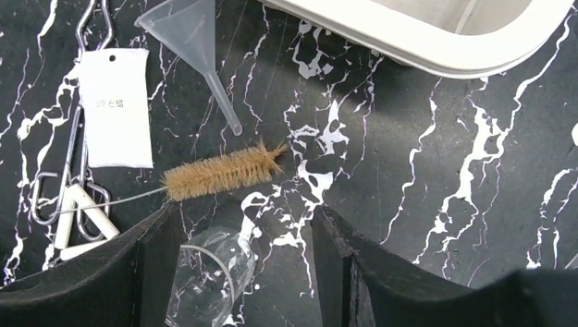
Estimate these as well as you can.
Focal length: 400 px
### Answer this for the image: pixel (372, 189) closer to the camera than pixel (439, 38)?
(A) No
(B) Yes
A

### Could you estimate how far pixel (80, 183) is from the camera?
(A) 604 mm
(B) 329 mm
B

### What distance is pixel (373, 96) from the camera at?
(A) 289 mm
(B) 550 mm
A

### What depth does the camera see pixel (341, 44) at?
(A) 708 mm
(B) 186 mm
(C) 290 mm
(D) 453 mm
C

### Measure pixel (373, 96) to pixel (485, 56), straight line.
(A) 294 mm
(B) 149 mm
(C) 582 mm
(D) 1149 mm
B

